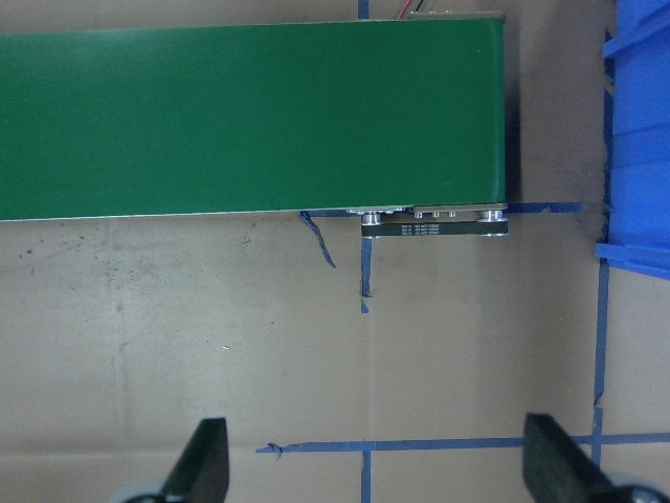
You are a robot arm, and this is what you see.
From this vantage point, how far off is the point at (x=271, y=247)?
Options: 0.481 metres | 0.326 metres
0.481 metres
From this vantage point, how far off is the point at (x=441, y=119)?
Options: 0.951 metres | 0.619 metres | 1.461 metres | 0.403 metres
0.403 metres
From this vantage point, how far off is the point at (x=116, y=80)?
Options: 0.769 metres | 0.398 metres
0.398 metres
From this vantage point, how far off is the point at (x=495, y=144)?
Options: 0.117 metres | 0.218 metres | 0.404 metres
0.404 metres
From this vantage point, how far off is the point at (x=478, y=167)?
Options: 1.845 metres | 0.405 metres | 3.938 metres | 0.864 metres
0.405 metres
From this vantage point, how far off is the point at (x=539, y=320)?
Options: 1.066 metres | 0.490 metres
0.490 metres
